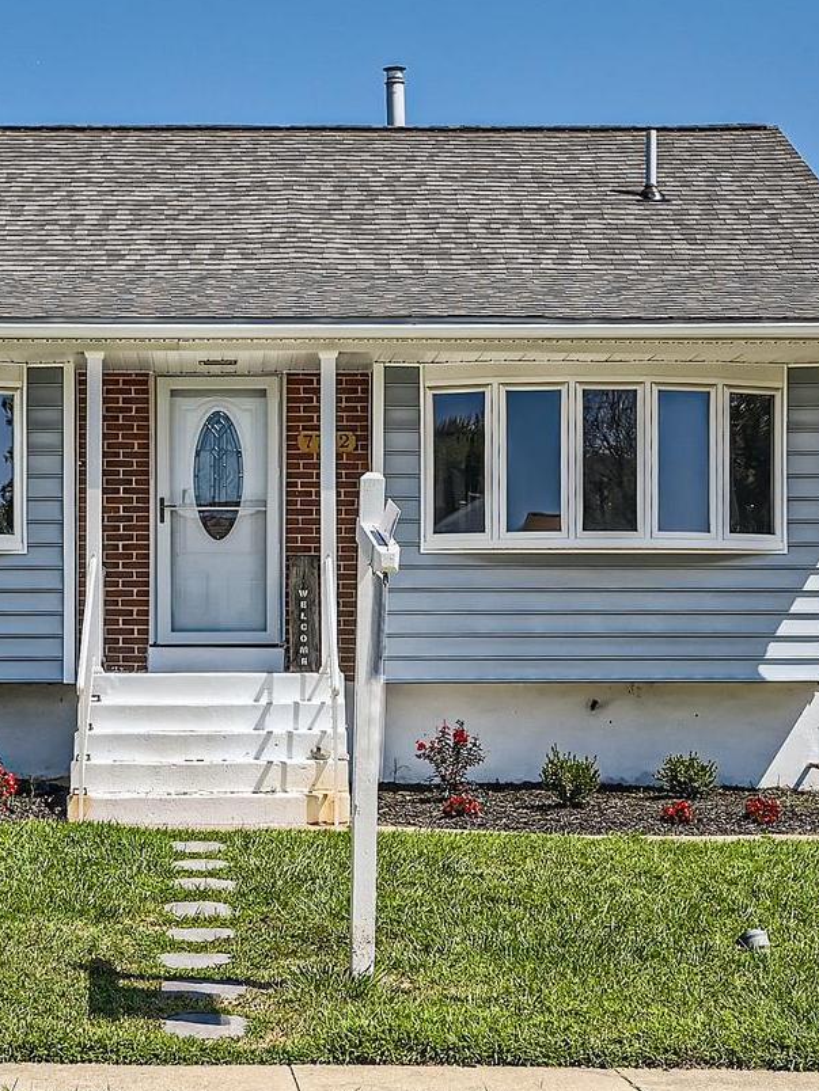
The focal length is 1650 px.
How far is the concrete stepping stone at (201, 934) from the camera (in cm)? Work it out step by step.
Edges: (169, 935), (233, 935)
Actual size ≈ 29.4 cm
Apparent size = 233 - 169 = 64 px
Distance = focal length × actual size / apparent size = 1650 × 29.4 / 64 = 758.0 cm
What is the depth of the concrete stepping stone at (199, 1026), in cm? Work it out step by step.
Edges: (163, 1022), (245, 1029)
Actual size ≈ 30.9 cm
Apparent size = √((245 - 163)² + (1029 - 1022)²) = 82 px
Distance = focal length × actual size / apparent size = 1650 × 30.9 / 82 = 621.8 cm
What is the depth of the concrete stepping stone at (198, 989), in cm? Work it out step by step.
Edges: (160, 987), (246, 992)
Actual size ≈ 34.6 cm
Apparent size = √((246 - 160)² + (992 - 987)²) = 86 px
Distance = focal length × actual size / apparent size = 1650 × 34.6 / 86 = 663.8 cm
